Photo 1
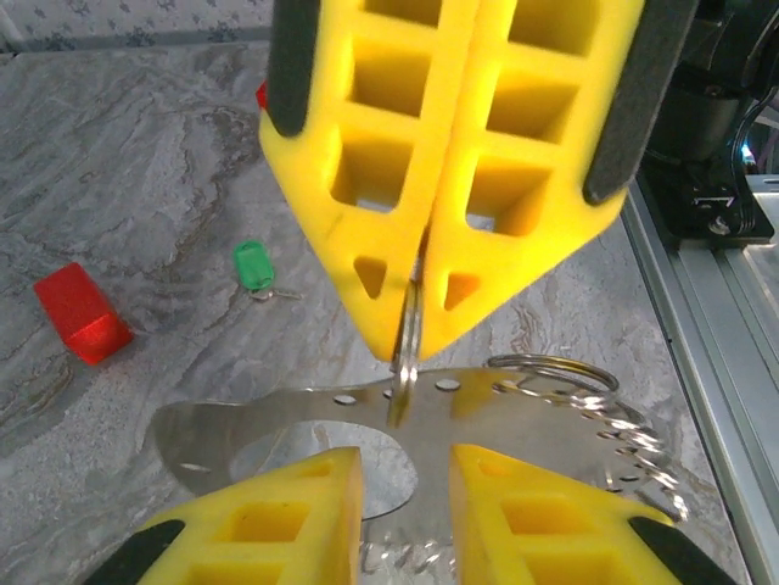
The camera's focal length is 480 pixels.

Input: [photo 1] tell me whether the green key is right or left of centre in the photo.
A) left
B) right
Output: A
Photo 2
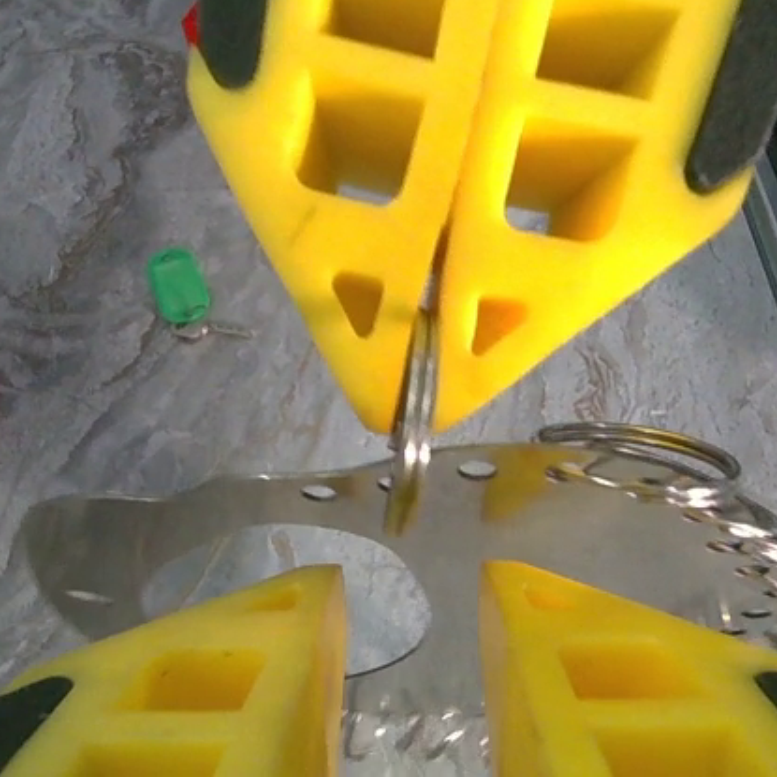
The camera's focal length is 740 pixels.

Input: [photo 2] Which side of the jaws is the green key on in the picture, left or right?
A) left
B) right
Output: A
